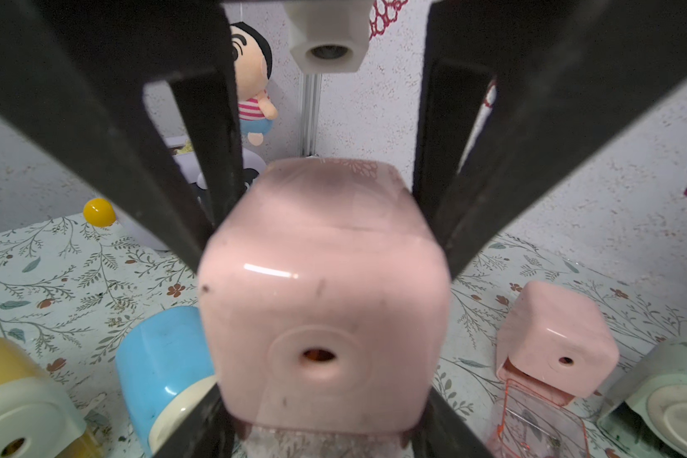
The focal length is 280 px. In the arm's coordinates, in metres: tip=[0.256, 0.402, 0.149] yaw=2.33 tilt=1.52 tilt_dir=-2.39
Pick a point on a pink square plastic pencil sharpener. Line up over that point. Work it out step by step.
Pink square plastic pencil sharpener: at (323, 294)
Where the gripper would land: (324, 397)
Gap right in the picture ≈ -0.002 m
Gap up in the picture ≈ -0.018 m (as if seen from straight overhead; perspective puts the point's pixel above the landing spot)
Picture right, in the arm's axes = (cos(yaw), sin(yaw)) = (cos(2.33), sin(2.33)) = (-0.688, 0.725)
Picture up, in the arm's axes = (-sin(yaw), cos(yaw)) = (-0.725, -0.688)
Move = gap right · picture right + gap up · picture up = -0.002 · (-0.688, 0.725) + (-0.018) · (-0.725, -0.688) = (0.014, 0.011) m
Target = tip + move = (0.256, 0.402) + (0.014, 0.011) = (0.270, 0.413) m
Length of the move = √(0.014² + 0.011²) = 0.018 m
Already lined up (within 0.02 m)? 0.018 < 0.02, so yes
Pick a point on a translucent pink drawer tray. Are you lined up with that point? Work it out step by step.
Translucent pink drawer tray: at (272, 447)
Where the gripper would land: (324, 397)
Gap right in the picture ≈ -0.014 m
Gap up in the picture ≈ -0.018 m
Picture right, in the arm's axes = (cos(yaw), sin(yaw)) = (cos(2.33), sin(2.33)) = (-0.688, 0.725)
Picture up, in the arm's axes = (-sin(yaw), cos(yaw)) = (-0.725, -0.688)
Move = gap right · picture right + gap up · picture up = -0.014 · (-0.688, 0.725) + (-0.018) · (-0.725, -0.688) = (0.023, 0.002) m
Target = tip + move = (0.256, 0.402) + (0.023, 0.002) = (0.279, 0.404) m
Length of the move = √(0.023² + 0.002²) = 0.023 m
Lined up (within 0.02 m)? 0.023 ≥ 0.02, so no
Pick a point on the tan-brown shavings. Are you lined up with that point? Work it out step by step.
Tan-brown shavings: at (329, 456)
Where the gripper would land: (324, 397)
Gap right in the picture ≈ 0.002 m
Gap up in the picture ≈ -0.018 m
Picture right, in the arm's axes = (cos(yaw), sin(yaw)) = (cos(2.33), sin(2.33)) = (-0.688, 0.725)
Picture up, in the arm's axes = (-sin(yaw), cos(yaw)) = (-0.725, -0.688)
Move = gap right · picture right + gap up · picture up = 0.002 · (-0.688, 0.725) + (-0.018) · (-0.725, -0.688) = (0.012, 0.014) m
Target = tip + move = (0.256, 0.402) + (0.012, 0.014) = (0.268, 0.416) m
Length of the move = √(0.012² + 0.014²) = 0.018 m
Lined up (within 0.02 m)? 0.018 < 0.02, so yes
